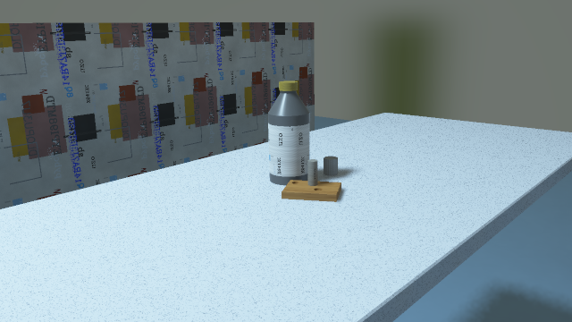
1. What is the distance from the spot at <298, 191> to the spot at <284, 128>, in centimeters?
11
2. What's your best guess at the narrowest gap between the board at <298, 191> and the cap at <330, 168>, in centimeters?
7
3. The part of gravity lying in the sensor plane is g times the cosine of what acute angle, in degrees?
15
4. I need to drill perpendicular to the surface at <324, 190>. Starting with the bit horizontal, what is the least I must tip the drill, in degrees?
88
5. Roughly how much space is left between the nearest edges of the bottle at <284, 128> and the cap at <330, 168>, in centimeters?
3
